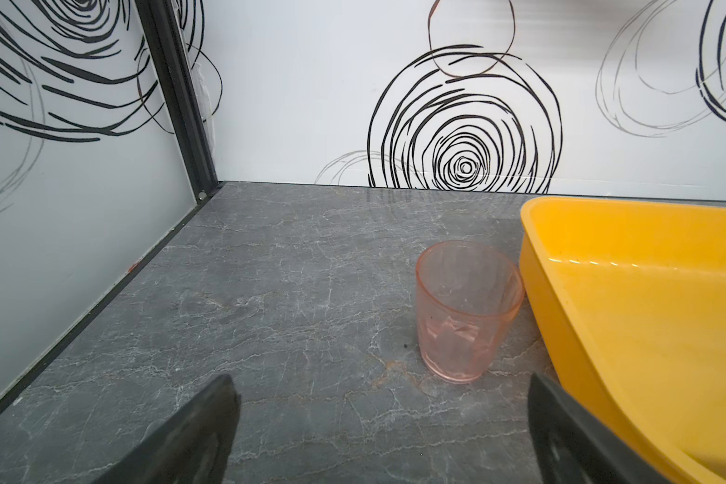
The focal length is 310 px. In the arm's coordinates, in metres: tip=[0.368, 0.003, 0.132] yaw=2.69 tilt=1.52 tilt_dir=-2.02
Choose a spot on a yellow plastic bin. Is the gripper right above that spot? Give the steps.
Yellow plastic bin: pixel (682, 299)
Spot straight below the gripper: below the picture
Error right in the picture ≈ 0.293 m
Error up in the picture ≈ 0.159 m
Picture right, in the arm's axes = (cos(yaw), sin(yaw)) = (cos(2.69), sin(2.69)) = (-0.900, 0.436)
Picture up, in the arm's axes = (-sin(yaw), cos(yaw)) = (-0.436, -0.900)
Move = error right × picture right + error up × picture up = 0.293 × (-0.900, 0.436) + 0.159 × (-0.436, -0.900) = (-0.333, -0.015) m
Target = tip + move = (0.368, 0.003) + (-0.333, -0.015) = (0.035, -0.012) m
Length of the move = √((-0.333)² + (-0.015)²) = 0.333 m
Lined up (within 0.02 m)? 0.333 ≥ 0.02, so no
